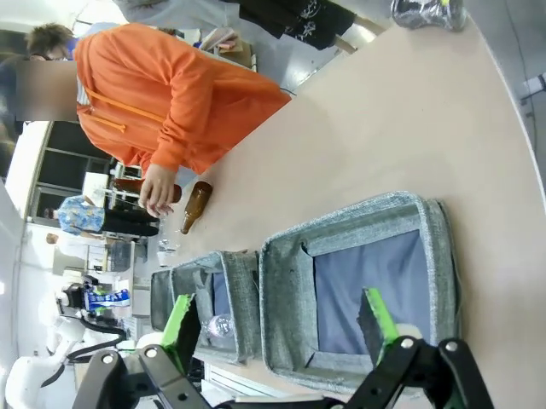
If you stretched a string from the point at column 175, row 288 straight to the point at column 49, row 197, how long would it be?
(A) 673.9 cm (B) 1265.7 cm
A
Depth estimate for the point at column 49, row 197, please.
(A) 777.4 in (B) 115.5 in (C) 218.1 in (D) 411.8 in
C
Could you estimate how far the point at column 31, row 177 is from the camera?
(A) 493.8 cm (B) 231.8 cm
A
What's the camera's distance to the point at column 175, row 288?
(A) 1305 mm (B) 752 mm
B
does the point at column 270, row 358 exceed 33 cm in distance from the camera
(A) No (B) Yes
B
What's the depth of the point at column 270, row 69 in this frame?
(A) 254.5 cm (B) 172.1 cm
A
